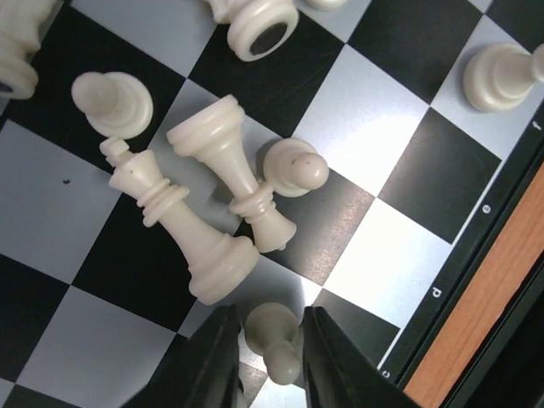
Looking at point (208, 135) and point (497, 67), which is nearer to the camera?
point (208, 135)

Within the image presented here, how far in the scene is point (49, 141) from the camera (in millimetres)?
85

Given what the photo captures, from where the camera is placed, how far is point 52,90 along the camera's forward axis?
8.3 cm

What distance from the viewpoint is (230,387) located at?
0.276 feet

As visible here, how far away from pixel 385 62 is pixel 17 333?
0.126 m

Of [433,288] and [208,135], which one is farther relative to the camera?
[433,288]

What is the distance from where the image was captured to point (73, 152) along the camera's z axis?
0.086 meters

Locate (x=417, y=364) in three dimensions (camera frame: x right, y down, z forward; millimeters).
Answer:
(49, 54, 115)

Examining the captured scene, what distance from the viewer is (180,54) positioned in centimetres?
8.8

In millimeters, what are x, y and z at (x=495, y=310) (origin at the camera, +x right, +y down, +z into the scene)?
(91, 43, 138)

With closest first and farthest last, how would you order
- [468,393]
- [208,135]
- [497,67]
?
1. [208,135]
2. [497,67]
3. [468,393]

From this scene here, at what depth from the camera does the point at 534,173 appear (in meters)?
0.114

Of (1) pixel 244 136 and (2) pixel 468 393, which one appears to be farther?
(2) pixel 468 393

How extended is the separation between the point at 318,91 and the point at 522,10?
0.069 meters

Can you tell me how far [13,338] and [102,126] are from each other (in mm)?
62

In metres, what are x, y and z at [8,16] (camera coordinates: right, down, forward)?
(-0.056, -0.040, 0.071)

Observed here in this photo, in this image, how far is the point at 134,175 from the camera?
7.9 centimetres

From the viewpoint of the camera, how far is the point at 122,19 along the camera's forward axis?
0.084 meters

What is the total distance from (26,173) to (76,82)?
3.6cm

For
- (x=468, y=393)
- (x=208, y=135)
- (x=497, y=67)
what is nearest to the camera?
(x=208, y=135)

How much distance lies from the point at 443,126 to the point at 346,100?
32mm

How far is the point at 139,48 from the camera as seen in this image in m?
0.086

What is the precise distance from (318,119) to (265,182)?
0.98 inches
